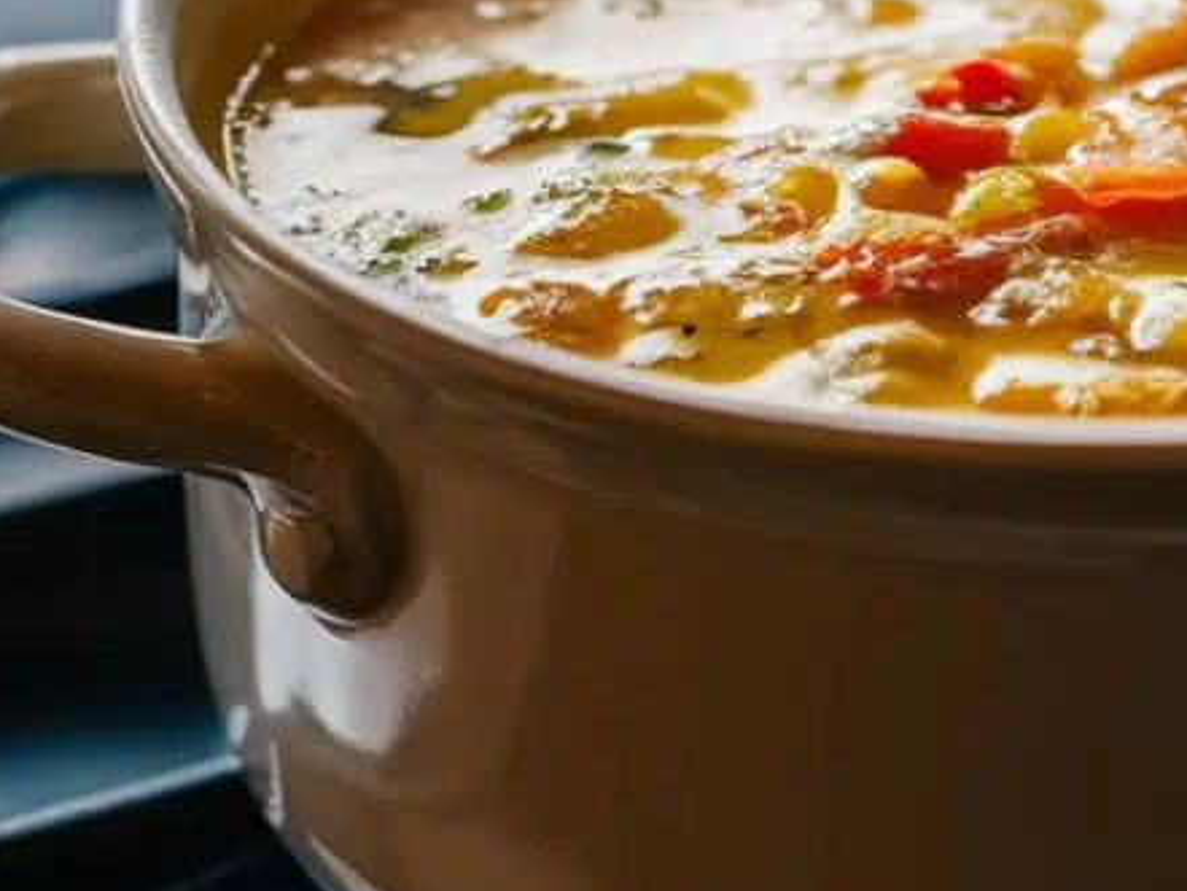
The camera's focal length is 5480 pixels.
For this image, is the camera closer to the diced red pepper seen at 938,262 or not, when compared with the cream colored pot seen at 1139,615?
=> no
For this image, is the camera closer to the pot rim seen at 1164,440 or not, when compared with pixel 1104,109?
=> yes
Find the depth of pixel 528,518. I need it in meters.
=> 0.593 meters
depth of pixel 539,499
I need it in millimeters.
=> 591 millimeters
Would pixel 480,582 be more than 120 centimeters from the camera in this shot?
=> no
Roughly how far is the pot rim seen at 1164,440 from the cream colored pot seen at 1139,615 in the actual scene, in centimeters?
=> 2.2 centimeters
